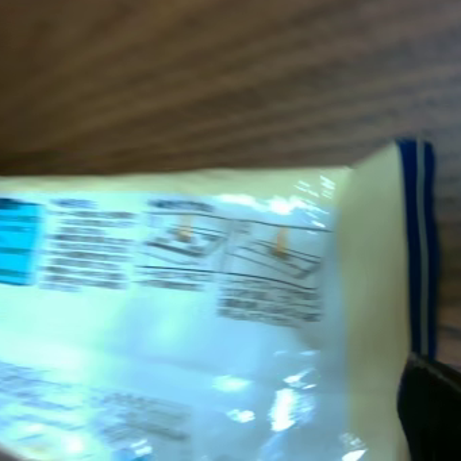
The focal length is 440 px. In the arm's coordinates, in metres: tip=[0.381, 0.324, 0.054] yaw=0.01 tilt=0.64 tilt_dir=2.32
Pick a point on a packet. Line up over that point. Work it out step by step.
Packet: at (185, 310)
Spot straight below the gripper: (260, 328)
Offset right in the image ≈ -0.025 m
Offset up in the image ≈ 0.004 m
Image right, in the arm's axes = (cos(yaw), sin(yaw)) = (cos(0.01), sin(0.01)) = (1.000, 0.010)
Image up, in the arm's axes = (-sin(yaw), cos(yaw)) = (-0.010, 1.000)
Move = offset right × image right + offset up × image up = -0.025 × (1.000, 0.010) + 0.004 × (-0.010, 1.000) = (-0.025, 0.004) m
Target = tip + move = (0.381, 0.324) + (-0.025, 0.004) = (0.356, 0.328) m
Length of the move = √((-0.025)² + 0.004²) = 0.025 m
Lined up before moving (within 0.02 m)? 0.025 ≥ 0.02, so no
